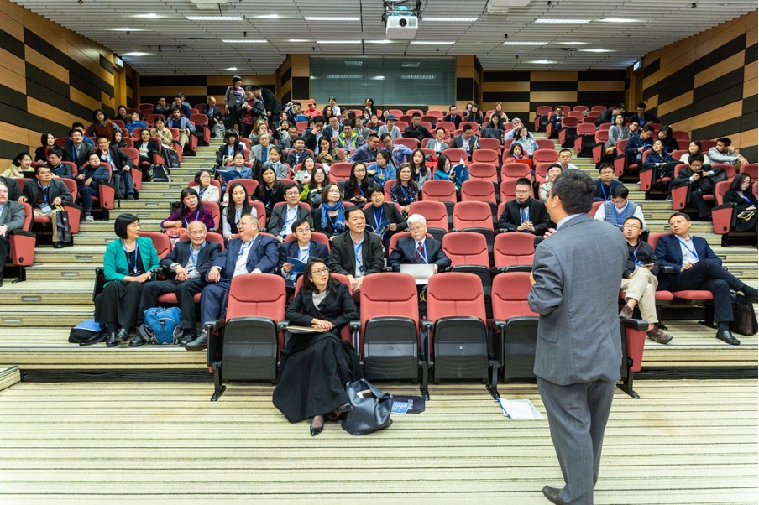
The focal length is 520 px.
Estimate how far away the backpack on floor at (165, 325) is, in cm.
382.4
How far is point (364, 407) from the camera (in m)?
2.883
